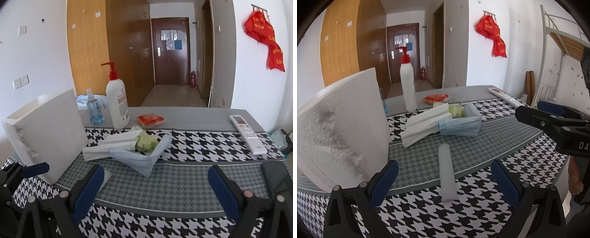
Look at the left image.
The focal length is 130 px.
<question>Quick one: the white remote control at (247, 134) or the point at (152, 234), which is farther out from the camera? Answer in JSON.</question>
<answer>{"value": "white remote control at (247, 134)"}</answer>
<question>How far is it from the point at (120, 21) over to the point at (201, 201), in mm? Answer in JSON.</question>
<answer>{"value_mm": 1951}</answer>
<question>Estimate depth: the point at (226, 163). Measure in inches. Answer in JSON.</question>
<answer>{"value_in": 9.2}</answer>
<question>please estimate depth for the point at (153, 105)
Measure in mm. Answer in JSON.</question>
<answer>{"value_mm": 2507}</answer>
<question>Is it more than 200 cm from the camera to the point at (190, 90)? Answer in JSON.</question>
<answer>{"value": true}</answer>
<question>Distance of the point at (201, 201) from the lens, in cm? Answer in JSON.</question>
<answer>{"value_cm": 17.2}</answer>
